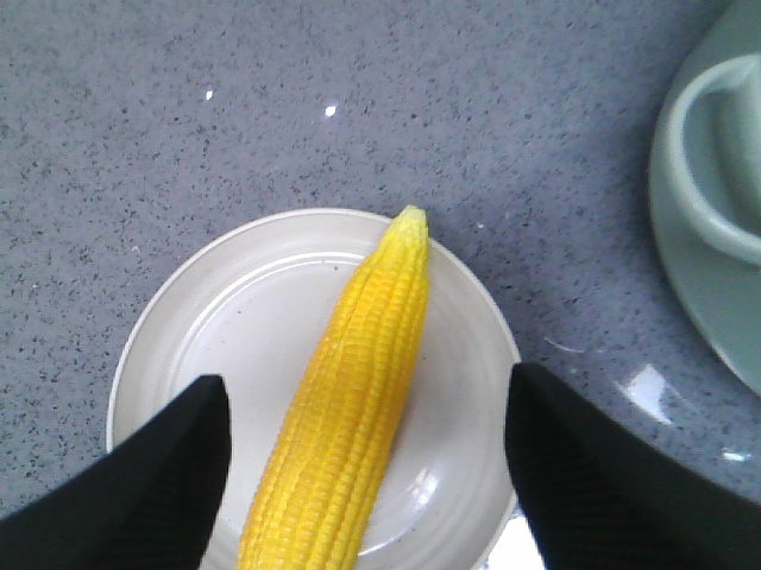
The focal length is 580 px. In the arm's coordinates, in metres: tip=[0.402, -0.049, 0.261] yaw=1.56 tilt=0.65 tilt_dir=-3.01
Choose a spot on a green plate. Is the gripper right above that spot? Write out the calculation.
Green plate: pixel (717, 287)
Spot straight below the gripper: (393, 410)
Gap right in the picture ~ 0.129 m
Gap up in the picture ~ 0.047 m
Picture right, in the arm's axes = (cos(yaw), sin(yaw)) = (cos(1.56), sin(1.56)) = (0.011, 1.000)
Picture up, in the arm's axes = (-sin(yaw), cos(yaw)) = (-1.000, 0.011)
Move = gap right * picture right + gap up * picture up = 0.129 * (0.011, 1.000) + 0.047 * (-1.000, 0.011) = (-0.046, 0.130) m
Goal = tip + move = (0.402, -0.049) + (-0.046, 0.130) = (0.356, 0.081) m
Length of the move = sqrt((-0.046)**2 + 0.130**2) = 0.138 m
Lined up (within 0.02 m)? 0.138 >= 0.02, so no
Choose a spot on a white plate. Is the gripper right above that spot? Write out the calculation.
White plate: pixel (241, 314)
Spot straight below the gripper: (393, 410)
Gap right in the picture ~ -0.079 m
Gap up in the picture ~ 0.047 m
Picture right, in the arm's axes = (cos(yaw), sin(yaw)) = (cos(1.56), sin(1.56)) = (0.011, 1.000)
Picture up, in the arm's axes = (-sin(yaw), cos(yaw)) = (-1.000, 0.011)
Move = gap right * picture right + gap up * picture up = -0.079 * (0.011, 1.000) + 0.047 * (-1.000, 0.011) = (-0.048, -0.078) m
Goal = tip + move = (0.402, -0.049) + (-0.048, -0.078) = (0.354, -0.127) m
Length of the move = sqrt((-0.048)**2 + (-0.078)**2) = 0.092 m
Lined up (within 0.02 m)? 0.092 >= 0.02, so no
